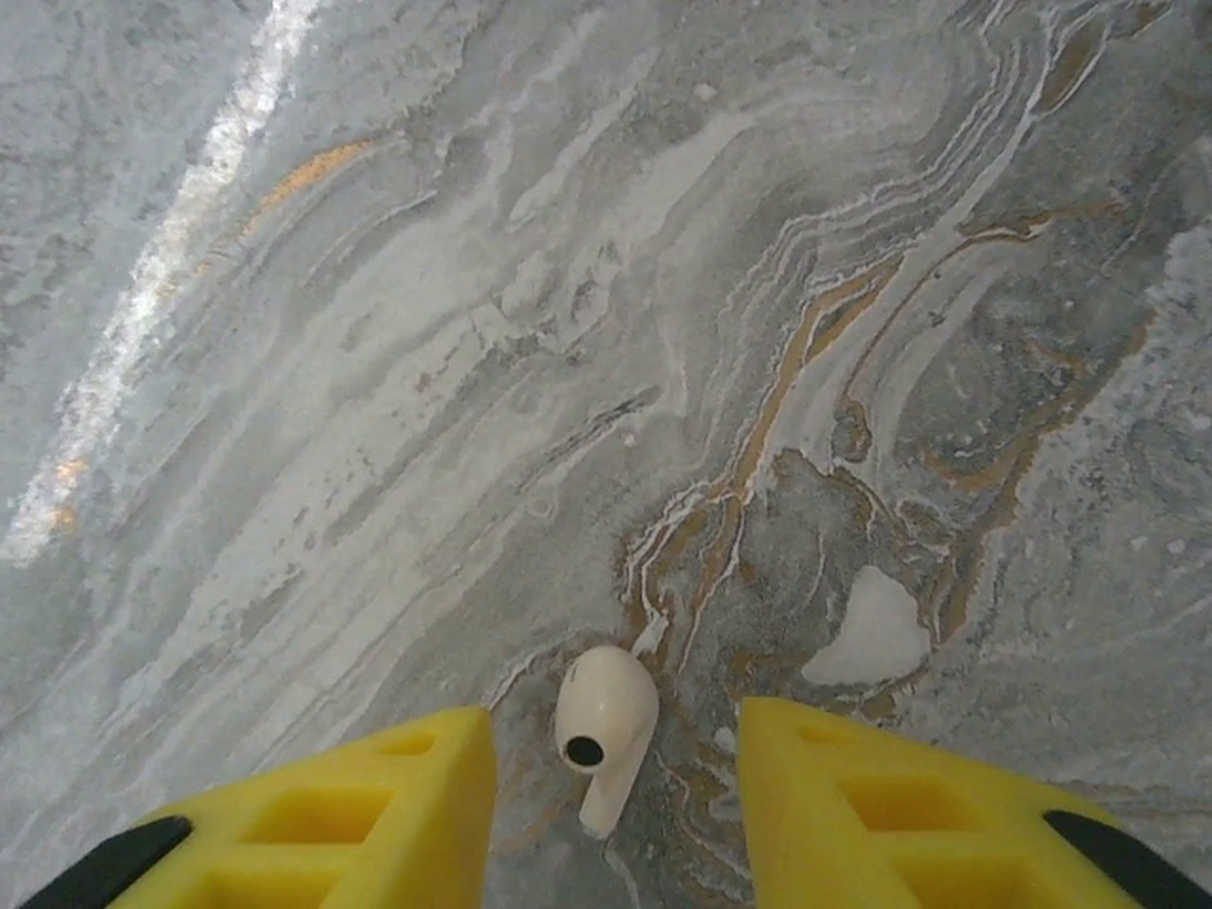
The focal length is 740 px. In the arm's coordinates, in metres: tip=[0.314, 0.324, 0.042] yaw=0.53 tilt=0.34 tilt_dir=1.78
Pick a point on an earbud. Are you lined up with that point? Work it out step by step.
Earbud: at (603, 730)
Spot straight below the gripper: (606, 693)
Error right in the picture ≈ 0.000 m
Error up in the picture ≈ -0.004 m
Picture right, in the arm's axes = (cos(yaw), sin(yaw)) = (cos(0.53), sin(0.53)) = (0.863, 0.506)
Picture up, in the arm's axes = (-sin(yaw), cos(yaw)) = (-0.506, 0.863)
Move = error right * picture right + error up * picture up = 0.000 * (0.863, 0.506) + (-0.004) * (-0.506, 0.863) = (0.002, -0.003) m
Goal = tip + move = (0.314, 0.324) + (0.002, -0.003) = (0.316, 0.321) m
Distance to move = sqrt(0.002^2 + (-0.003)^2) = 0.004 m
Lined up (within 0.02 m)? 0.004 < 0.02, so yes
